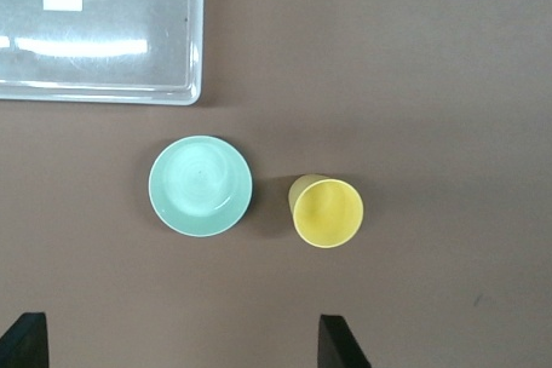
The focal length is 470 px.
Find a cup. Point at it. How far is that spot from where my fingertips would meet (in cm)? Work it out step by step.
Where the fingertips would meet: pixel (182, 343), depth ≈ 16.4 cm
Cup: pixel (325, 203), depth ≈ 58.0 cm
Ahead = object depth - fingertip depth = 58.0 - 16.4 = 41.6 cm
Right of the fingertips ≈ 15.0 cm
Down from the fingertips ≈ -1.6 cm
Distance = √(ahead² + right² + down²) = √(41.6² + 15.0² + (-1.6)²) = 44.3 cm
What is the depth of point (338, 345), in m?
0.13
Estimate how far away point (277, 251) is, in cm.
60.5
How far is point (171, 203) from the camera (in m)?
0.58
